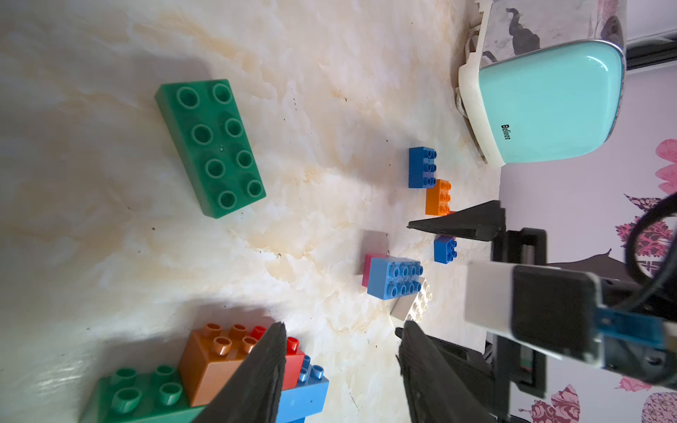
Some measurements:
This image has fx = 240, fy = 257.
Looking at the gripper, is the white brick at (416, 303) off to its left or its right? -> right
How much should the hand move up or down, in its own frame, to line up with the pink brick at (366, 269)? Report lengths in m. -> 0.077 m down
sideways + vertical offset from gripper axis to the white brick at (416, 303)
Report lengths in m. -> 0.093 m to the right, 0.145 m down
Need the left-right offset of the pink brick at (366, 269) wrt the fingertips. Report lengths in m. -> 0.027 m to the right
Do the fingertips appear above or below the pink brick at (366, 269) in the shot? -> below
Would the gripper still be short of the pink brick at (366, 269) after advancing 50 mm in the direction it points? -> yep
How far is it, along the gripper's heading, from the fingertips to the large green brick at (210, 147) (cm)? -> 5.5 cm
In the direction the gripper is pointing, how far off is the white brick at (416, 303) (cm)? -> 14.5 cm
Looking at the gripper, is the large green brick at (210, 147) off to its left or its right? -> left
